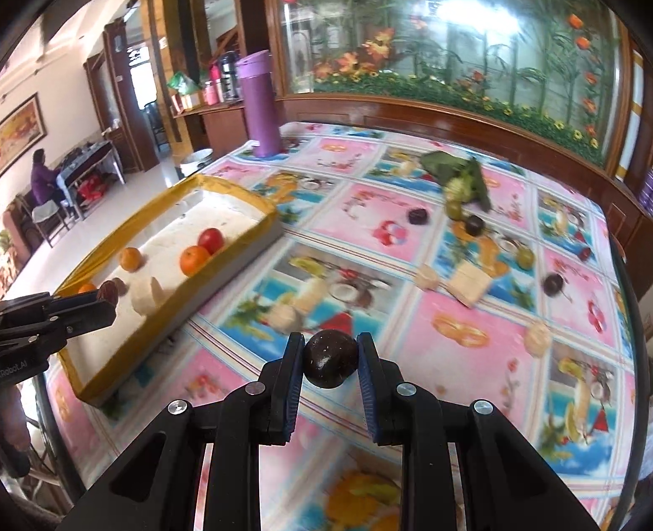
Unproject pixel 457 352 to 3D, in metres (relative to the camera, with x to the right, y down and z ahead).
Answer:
(0.106, 0.069, 0.181)

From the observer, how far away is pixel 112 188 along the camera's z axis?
2.700 meters

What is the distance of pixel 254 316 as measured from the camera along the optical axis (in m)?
0.221

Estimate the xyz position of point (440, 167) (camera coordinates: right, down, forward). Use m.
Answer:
(0.176, -0.153, 0.351)

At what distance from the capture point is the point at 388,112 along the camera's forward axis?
3.483ft

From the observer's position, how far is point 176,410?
60 millimetres

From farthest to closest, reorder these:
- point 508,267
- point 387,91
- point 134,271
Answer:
1. point 387,91
2. point 134,271
3. point 508,267

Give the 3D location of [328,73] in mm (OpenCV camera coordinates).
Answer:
(8, -1021, 1089)

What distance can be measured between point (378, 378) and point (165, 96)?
2514mm

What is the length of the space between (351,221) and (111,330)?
1.037ft

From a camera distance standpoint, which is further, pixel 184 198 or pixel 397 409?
pixel 184 198

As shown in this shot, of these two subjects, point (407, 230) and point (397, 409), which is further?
point (407, 230)

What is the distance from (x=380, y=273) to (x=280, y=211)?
16.4 centimetres

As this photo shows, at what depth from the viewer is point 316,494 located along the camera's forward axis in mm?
117

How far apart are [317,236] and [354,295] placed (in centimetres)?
9.2

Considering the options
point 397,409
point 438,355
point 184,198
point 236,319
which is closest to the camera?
point 397,409

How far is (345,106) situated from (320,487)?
1.403m

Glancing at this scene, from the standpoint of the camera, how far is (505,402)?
0.144 m

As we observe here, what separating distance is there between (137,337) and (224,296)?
9.6cm

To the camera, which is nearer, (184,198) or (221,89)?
(184,198)

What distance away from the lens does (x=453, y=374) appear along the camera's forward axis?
168 millimetres

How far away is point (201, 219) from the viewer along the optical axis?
330 mm

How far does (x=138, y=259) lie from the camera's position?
10.67 inches
